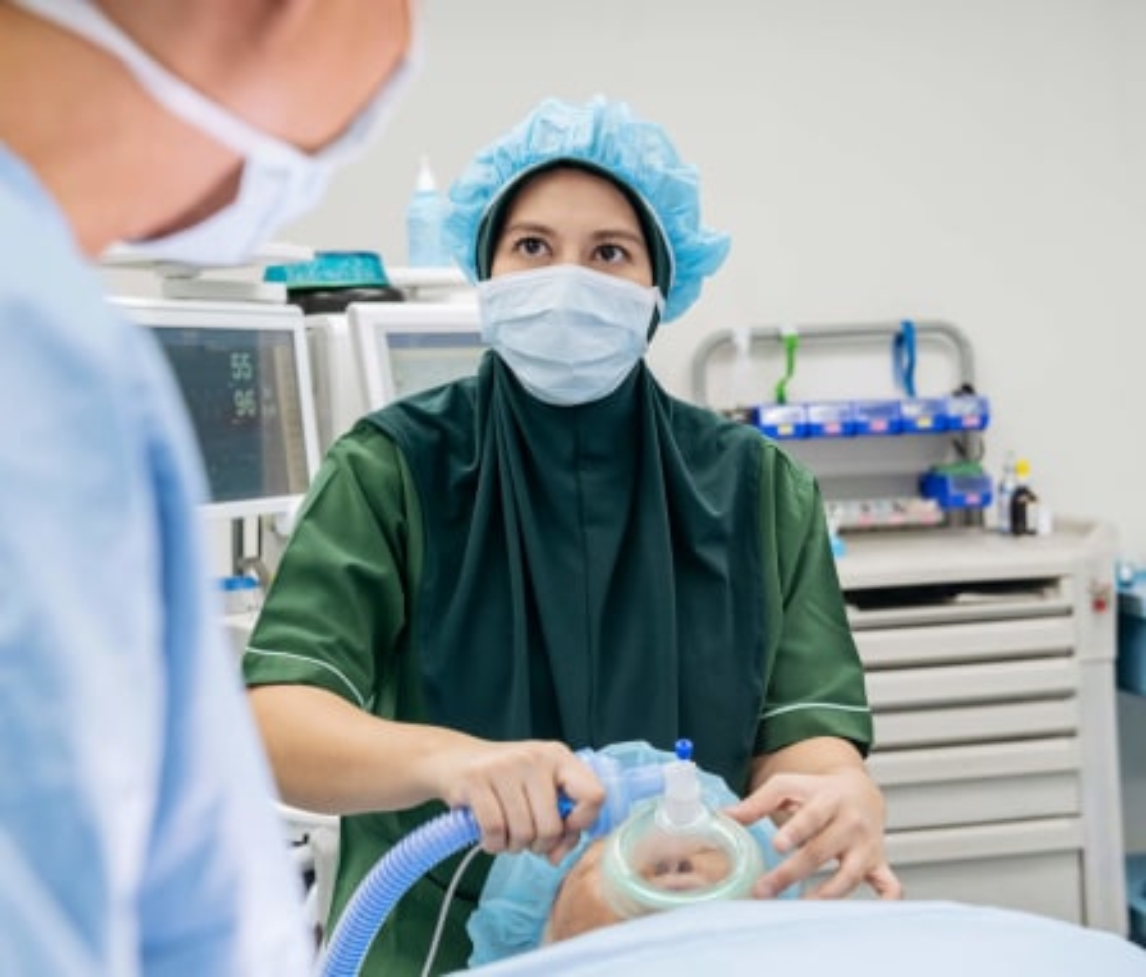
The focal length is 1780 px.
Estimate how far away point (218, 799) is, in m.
0.843
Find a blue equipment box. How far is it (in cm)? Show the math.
Position in the image: (957, 489)
Edge pixels: (919, 484), (991, 492)
Span in the image = √((991 − 919)² + (492 − 484)²) = 72 px
Physical span ≈ 11.2 cm
Depth = focal length × physical span / span in the image = 1780 × 11.2 / 72 = 276.9 cm
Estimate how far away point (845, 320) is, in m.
2.830
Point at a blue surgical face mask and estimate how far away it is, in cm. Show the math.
Position in the image: (566, 328)
Edge pixels: (482, 318), (645, 338)
Span in the image = √((645 − 482)² + (338 − 318)²) = 164 px
Physical span ≈ 14.5 cm
Depth = focal length × physical span / span in the image = 1780 × 14.5 / 164 = 157.4 cm
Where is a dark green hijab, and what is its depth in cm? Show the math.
Position in the image: (587, 569)
Edge pixels: (443, 390), (745, 773)
Span in the image = √((745 − 443)² + (773 − 390)²) = 488 px
Physical span ≈ 41.9 cm
Depth = focal length × physical span / span in the image = 1780 × 41.9 / 488 = 152.8 cm
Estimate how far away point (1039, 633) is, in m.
2.395
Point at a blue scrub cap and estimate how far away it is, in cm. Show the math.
Position in the image: (541, 878)
Edge pixels: (466, 927), (727, 786)
Span in the image = √((727 − 466)² + (927 − 786)²) = 297 px
Physical span ≈ 22.5 cm
Depth = focal length × physical span / span in the image = 1780 × 22.5 / 297 = 134.8 cm
